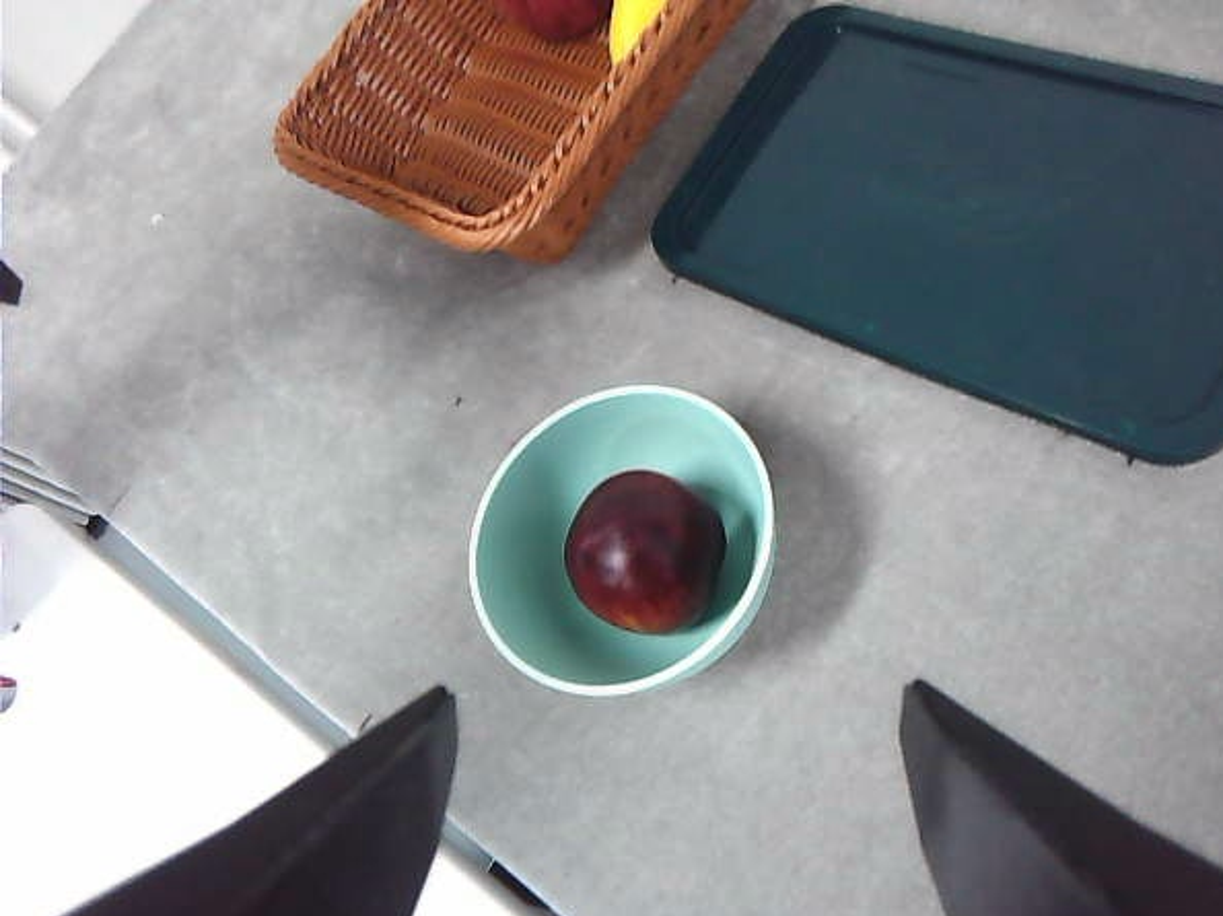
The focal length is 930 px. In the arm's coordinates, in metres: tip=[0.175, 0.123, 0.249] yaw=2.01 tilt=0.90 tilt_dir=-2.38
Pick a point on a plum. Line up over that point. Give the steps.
Plum: at (645, 550)
Spot straight below the gripper: (920, 870)
Gap right in the picture ≈ -0.077 m
Gap up in the picture ≈ 0.102 m
Picture right, in the arm's axes = (cos(yaw), sin(yaw)) = (cos(2.01), sin(2.01)) = (-0.425, 0.905)
Picture up, in the arm's axes = (-sin(yaw), cos(yaw)) = (-0.905, -0.425)
Move = gap right × picture right + gap up × picture up = -0.077 × (-0.425, 0.905) + 0.102 × (-0.905, -0.425) = (-0.060, -0.113) m
Goal = tip + move = (0.175, 0.123) + (-0.060, -0.113) = (0.115, 0.010) m
Length of the move = √((-0.060)² + (-0.113)²) = 0.128 m
Already lined up (within 0.02 m)? 0.128 ≥ 0.02, so no
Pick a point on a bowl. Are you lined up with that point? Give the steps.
Bowl: at (517, 600)
Spot straight below the gripper: (920, 870)
Gap right in the picture ≈ -0.141 m
Gap up in the picture ≈ 0.098 m
Picture right, in the arm's axes = (cos(yaw), sin(yaw)) = (cos(2.01), sin(2.01)) = (-0.425, 0.905)
Picture up, in the arm's axes = (-sin(yaw), cos(yaw)) = (-0.905, -0.425)
Move = gap right × picture right + gap up × picture up = -0.141 × (-0.425, 0.905) + 0.098 × (-0.905, -0.425) = (-0.029, -0.169) m
Goal = tip + move = (0.175, 0.123) + (-0.029, -0.169) = (0.146, -0.046) m
Length of the move = √((-0.029)² + (-0.169)²) = 0.171 m
Lined up (within 0.02 m)? 0.171 ≥ 0.02, so no
